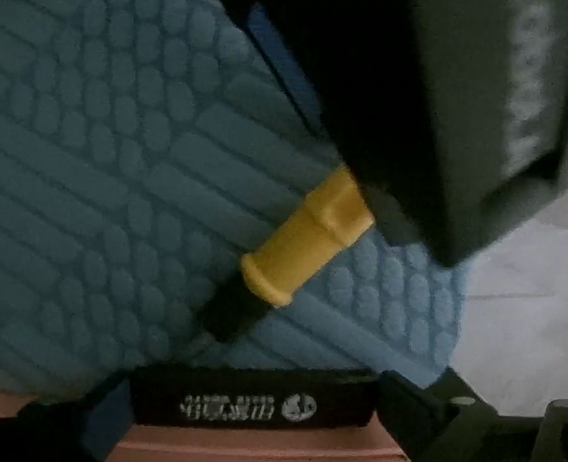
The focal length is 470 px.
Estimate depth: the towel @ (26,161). approx. 14.7 centimeters
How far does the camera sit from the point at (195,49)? approx. 14.4 centimeters
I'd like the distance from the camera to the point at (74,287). approx. 15.5 centimeters
